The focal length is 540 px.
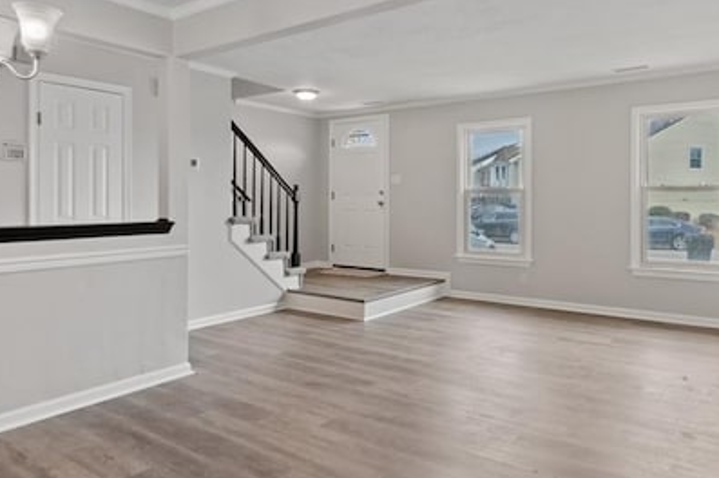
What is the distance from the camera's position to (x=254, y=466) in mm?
2707

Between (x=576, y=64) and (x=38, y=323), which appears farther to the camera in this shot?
(x=576, y=64)

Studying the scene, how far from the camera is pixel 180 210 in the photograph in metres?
4.05

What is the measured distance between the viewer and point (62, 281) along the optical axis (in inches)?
136

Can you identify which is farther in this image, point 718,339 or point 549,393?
point 718,339

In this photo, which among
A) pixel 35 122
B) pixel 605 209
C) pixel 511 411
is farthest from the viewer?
pixel 605 209

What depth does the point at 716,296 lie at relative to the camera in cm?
521

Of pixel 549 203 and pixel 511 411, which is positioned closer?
pixel 511 411

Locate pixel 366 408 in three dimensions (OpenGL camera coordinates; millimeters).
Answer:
(55, -1033, -3398)

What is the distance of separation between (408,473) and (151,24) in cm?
331

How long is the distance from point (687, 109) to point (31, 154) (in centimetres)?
599

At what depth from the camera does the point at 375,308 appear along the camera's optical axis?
5.94 metres

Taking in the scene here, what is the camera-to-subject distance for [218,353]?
4.64 m

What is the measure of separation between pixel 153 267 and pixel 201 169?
74.0 inches

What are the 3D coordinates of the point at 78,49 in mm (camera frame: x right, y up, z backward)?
(-2341, 1599, -4621)

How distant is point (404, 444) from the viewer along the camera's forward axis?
2.89m

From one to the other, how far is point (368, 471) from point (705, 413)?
210 centimetres

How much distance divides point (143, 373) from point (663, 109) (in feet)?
17.6

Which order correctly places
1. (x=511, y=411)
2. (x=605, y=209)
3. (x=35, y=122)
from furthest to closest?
1. (x=605, y=209)
2. (x=35, y=122)
3. (x=511, y=411)

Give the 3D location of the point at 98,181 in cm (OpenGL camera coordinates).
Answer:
(-224, 51, -482)

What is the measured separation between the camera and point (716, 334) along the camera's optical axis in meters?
4.99

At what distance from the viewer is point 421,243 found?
7439 mm

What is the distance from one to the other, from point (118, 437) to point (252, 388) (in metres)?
0.94
